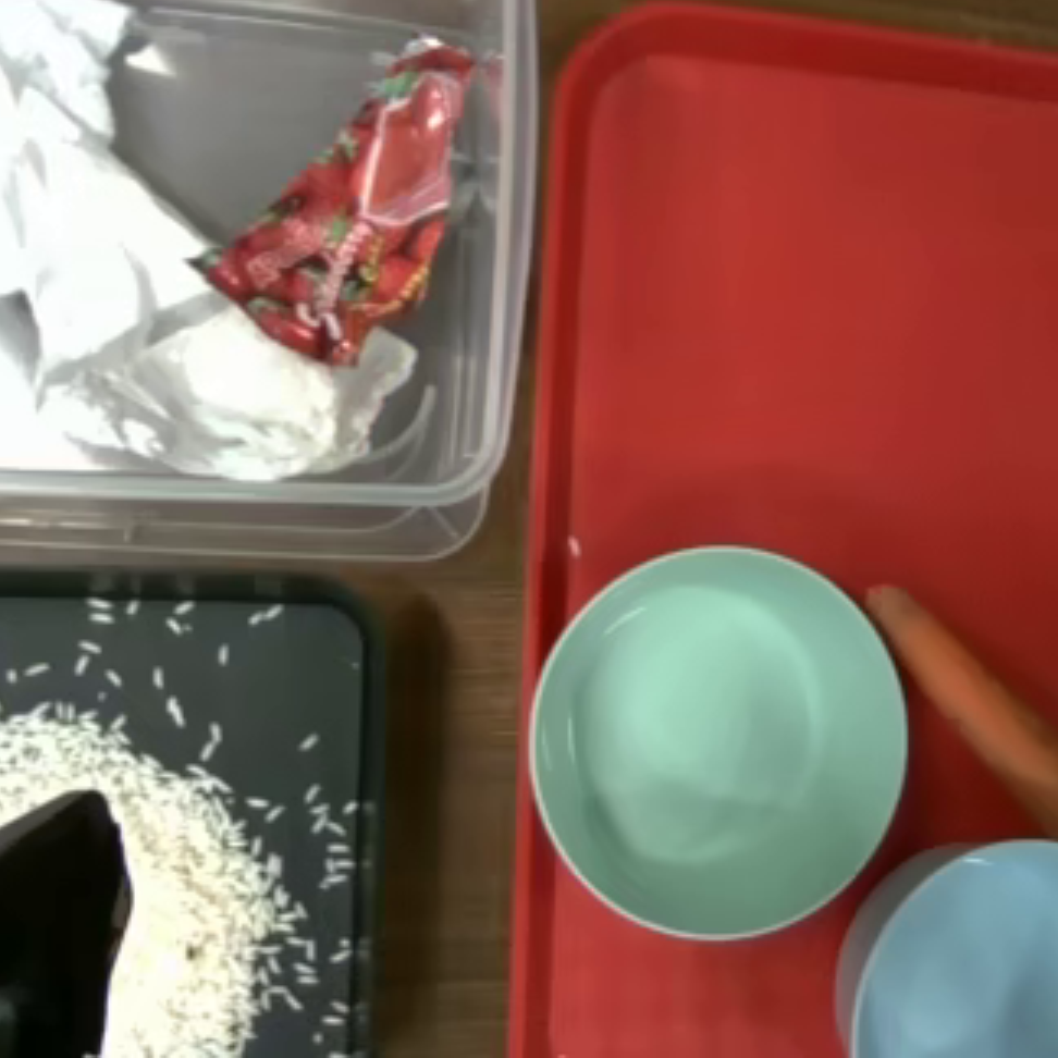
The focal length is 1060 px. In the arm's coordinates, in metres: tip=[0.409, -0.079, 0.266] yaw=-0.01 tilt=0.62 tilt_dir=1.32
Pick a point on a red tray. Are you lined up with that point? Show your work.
Red tray: at (919, 334)
Where the gripper would land if lowered vertically: (509, 680)
Offset right in the picture ≈ 0.151 m
Offset up in the picture ≈ 0.130 m
Picture right, in the arm's axes = (cos(yaw), sin(yaw)) = (cos(-0.01), sin(-0.01)) = (1.000, -0.010)
Picture up, in the arm's axes = (-sin(yaw), cos(yaw)) = (0.010, 1.000)
Move = offset right · picture right + offset up · picture up = 0.151 · (1.000, -0.010) + 0.130 · (0.010, 1.000) = (0.152, 0.128) m
Goal = tip + move = (0.409, -0.079) + (0.152, 0.128) = (0.561, 0.049) m
Length of the move = √(0.152² + 0.128²) = 0.199 m
Lined up (within 0.02 m)? 0.199 ≥ 0.02, so no
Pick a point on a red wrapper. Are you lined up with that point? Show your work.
Red wrapper: at (324, 272)
Where the gripper would land if lowered vertically: (509, 680)
Offset right in the picture ≈ -0.063 m
Offset up in the picture ≈ 0.129 m
Picture right, in the arm's axes = (cos(yaw), sin(yaw)) = (cos(-0.01), sin(-0.01)) = (1.000, -0.010)
Picture up, in the arm's axes = (-sin(yaw), cos(yaw)) = (0.010, 1.000)
Move = offset right · picture right + offset up · picture up = -0.063 · (1.000, -0.010) + 0.129 · (0.010, 1.000) = (-0.062, 0.130) m
Goal = tip + move = (0.409, -0.079) + (-0.062, 0.130) = (0.347, 0.051) m
Length of the move = √((-0.062)² + 0.130²) = 0.144 m
Lined up (within 0.02 m)? 0.144 ≥ 0.02, so no
